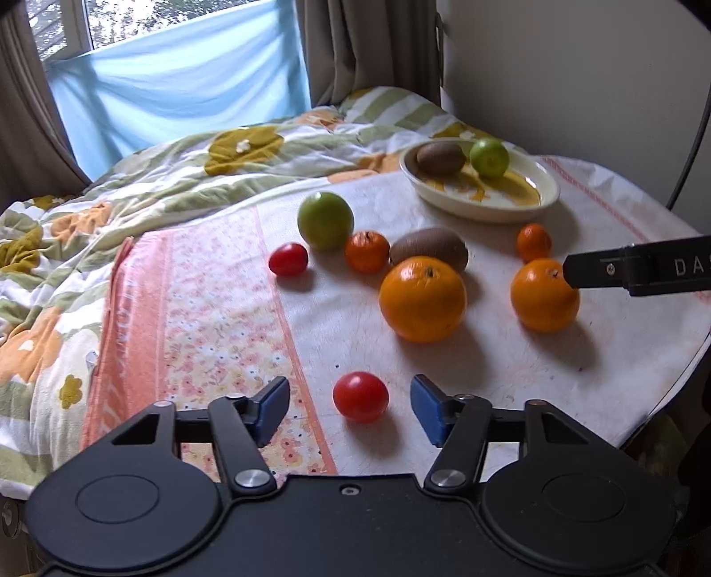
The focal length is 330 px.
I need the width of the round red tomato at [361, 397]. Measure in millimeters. My estimate is 32 mm.
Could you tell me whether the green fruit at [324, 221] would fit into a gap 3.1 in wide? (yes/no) yes
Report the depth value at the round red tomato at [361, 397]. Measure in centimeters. 18.6 cm, roughly.
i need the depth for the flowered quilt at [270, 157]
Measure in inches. That's 32.9 in.
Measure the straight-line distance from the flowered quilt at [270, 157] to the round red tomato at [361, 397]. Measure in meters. Looks like 0.835 m.
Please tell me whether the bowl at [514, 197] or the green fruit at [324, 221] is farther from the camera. the bowl
